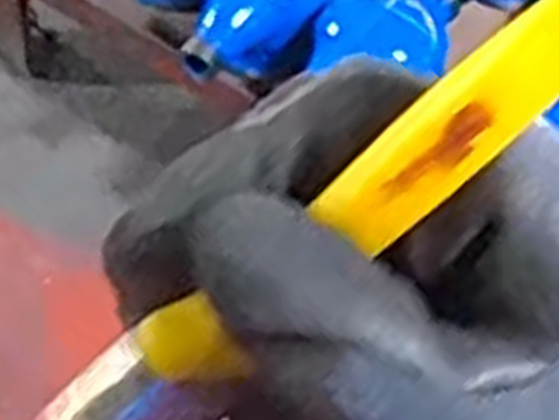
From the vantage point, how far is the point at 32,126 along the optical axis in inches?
43.22

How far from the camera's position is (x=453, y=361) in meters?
0.22

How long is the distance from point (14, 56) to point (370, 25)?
1.233 feet

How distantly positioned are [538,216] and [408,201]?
25 millimetres

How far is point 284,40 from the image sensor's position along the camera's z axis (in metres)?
0.91

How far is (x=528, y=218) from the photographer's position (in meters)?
0.23

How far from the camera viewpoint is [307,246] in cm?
22.1

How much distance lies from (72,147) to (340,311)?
88.4 centimetres

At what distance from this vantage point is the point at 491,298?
22.7 cm

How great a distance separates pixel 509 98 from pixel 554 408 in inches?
2.21

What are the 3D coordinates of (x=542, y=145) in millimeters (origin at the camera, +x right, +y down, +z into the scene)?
(46, -11, 233)

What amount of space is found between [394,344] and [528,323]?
26 millimetres

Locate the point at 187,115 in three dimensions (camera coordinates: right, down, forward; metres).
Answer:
(-0.077, -0.079, 1.134)

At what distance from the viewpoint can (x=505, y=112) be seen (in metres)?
0.21

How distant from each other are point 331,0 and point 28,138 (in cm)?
31.6

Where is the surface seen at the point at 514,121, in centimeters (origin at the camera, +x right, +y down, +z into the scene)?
(3.8, -1.4, 21.4)

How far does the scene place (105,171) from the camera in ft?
3.44

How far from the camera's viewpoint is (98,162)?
1.06m
